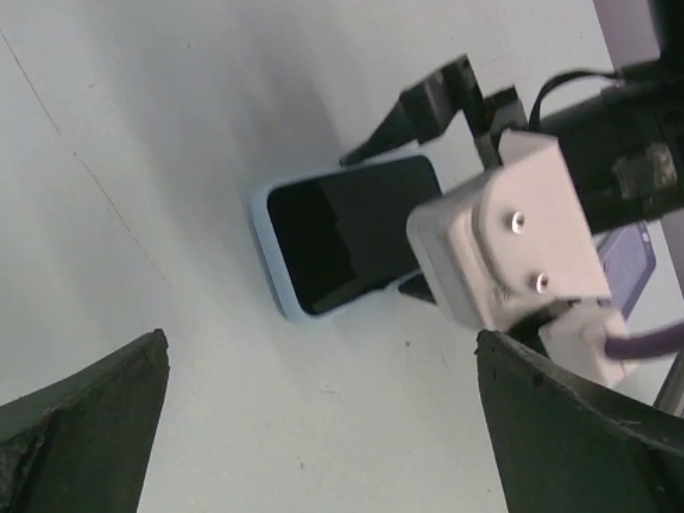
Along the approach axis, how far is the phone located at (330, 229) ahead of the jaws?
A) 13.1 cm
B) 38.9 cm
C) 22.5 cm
A) 13.1 cm

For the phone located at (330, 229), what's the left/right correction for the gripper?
0.4 cm right.

